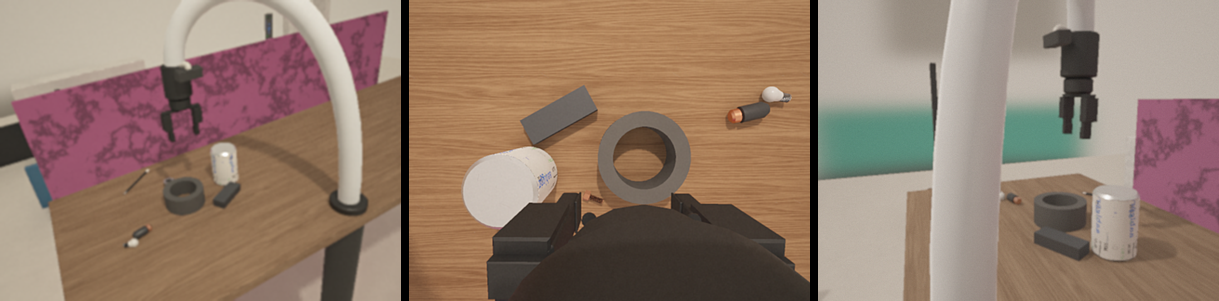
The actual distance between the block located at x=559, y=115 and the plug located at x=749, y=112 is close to 24.5 cm.
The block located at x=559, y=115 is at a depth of 32.4 cm.
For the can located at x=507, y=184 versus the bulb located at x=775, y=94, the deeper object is the bulb.
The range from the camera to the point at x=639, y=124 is 30.2 cm.
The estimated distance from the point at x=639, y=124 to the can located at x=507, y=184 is 15.8 cm.
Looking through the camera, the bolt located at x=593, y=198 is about 34.7 cm away.
